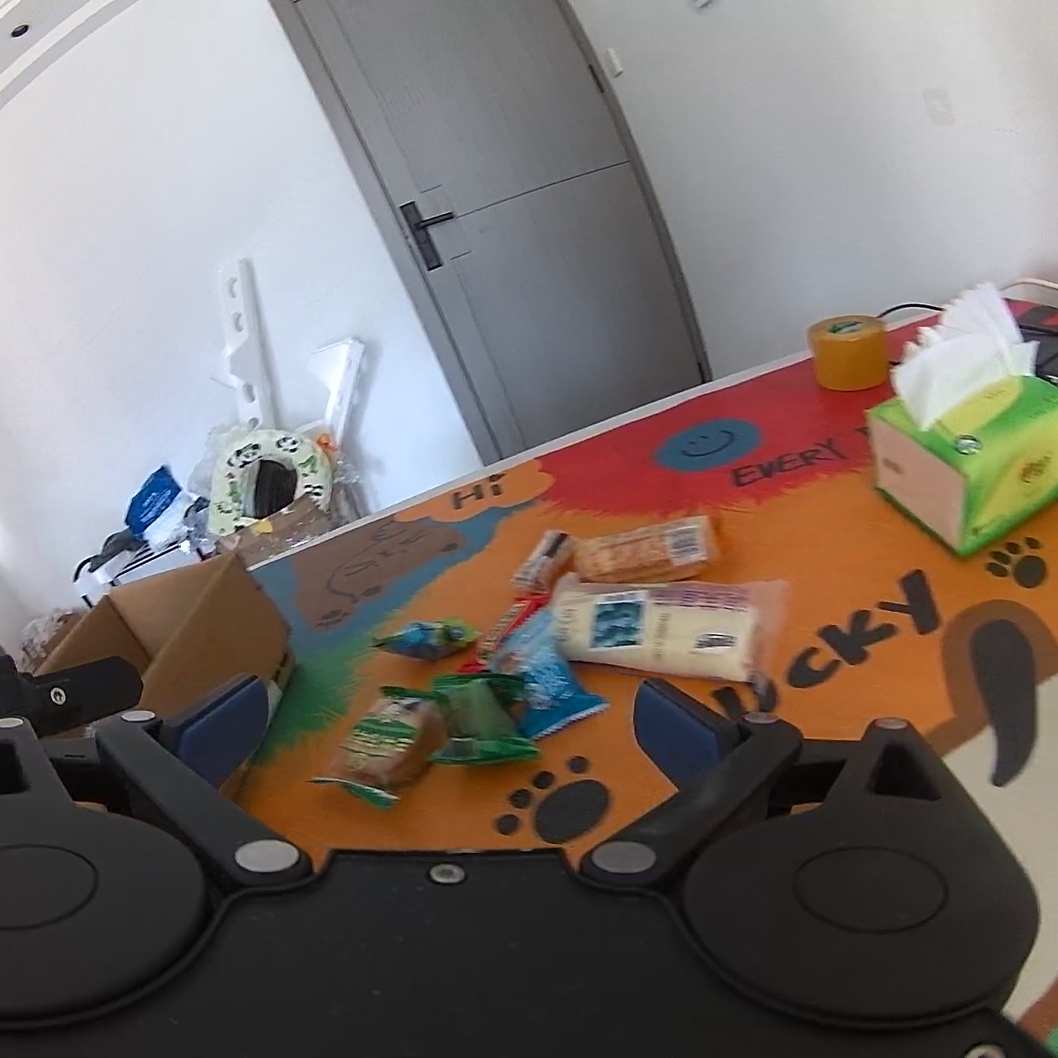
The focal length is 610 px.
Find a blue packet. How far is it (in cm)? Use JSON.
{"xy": [526, 652], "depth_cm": 29.7}
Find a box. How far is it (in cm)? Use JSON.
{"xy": [196, 626], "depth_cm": 33.7}
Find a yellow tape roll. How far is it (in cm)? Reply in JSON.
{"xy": [852, 358], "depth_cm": 42.4}
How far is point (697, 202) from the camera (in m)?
1.380
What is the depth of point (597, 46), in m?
1.366
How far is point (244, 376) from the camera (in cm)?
179.6
